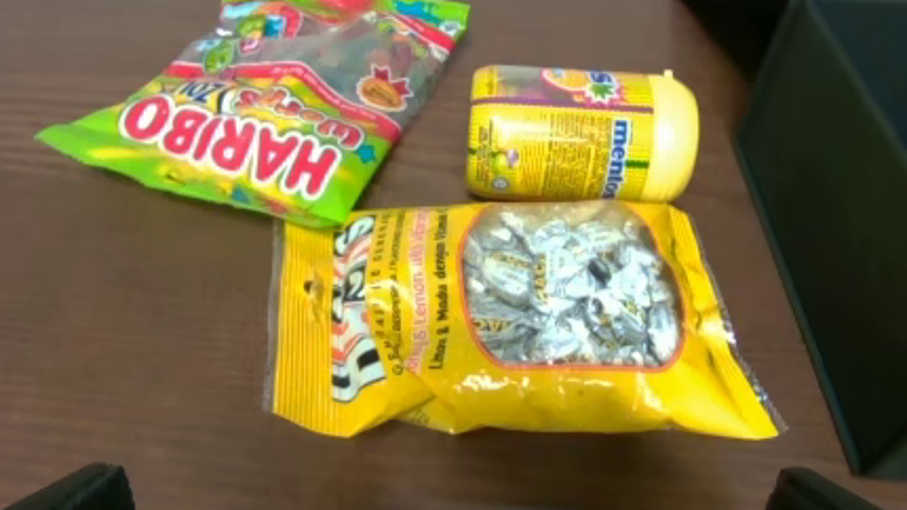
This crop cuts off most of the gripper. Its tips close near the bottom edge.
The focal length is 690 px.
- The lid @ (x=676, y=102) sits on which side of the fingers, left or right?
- right
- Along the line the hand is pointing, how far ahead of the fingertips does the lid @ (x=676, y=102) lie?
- approximately 202 millimetres
